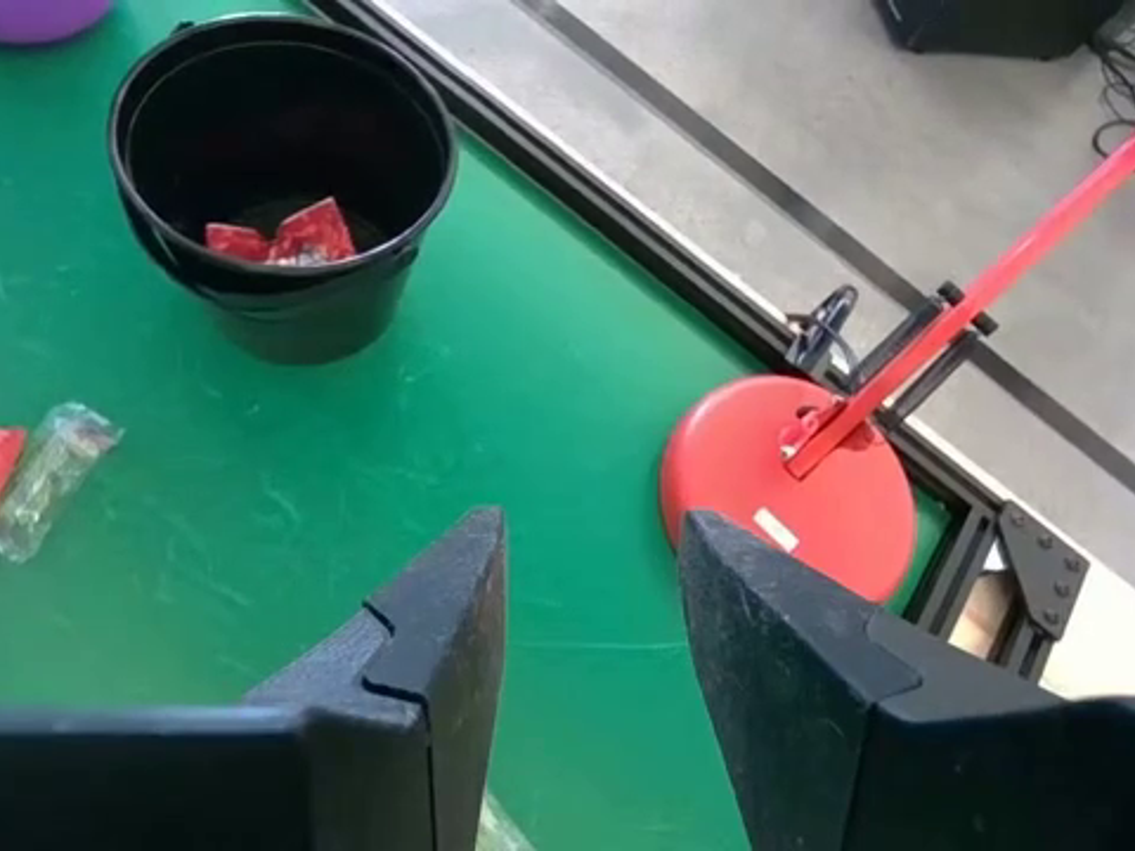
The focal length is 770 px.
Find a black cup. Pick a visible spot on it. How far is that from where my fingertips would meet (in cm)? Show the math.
Where the fingertips would meet: at (614, 551), depth ≈ 10.9 cm
Black cup: at (277, 117), depth ≈ 40.4 cm
Forward = object depth − fingertip depth = 40.4 − 10.9 = 29.5 cm
Right of the fingertips ≈ -14.8 cm
Down from the fingertips ≈ -17.8 cm
Total distance = √(forward² + right² + down²) = √(29.5² + (-14.8)² + (-17.8)²) = 37.5 cm
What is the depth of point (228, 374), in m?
0.407
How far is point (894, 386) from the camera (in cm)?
36.7
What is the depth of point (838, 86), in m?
1.977
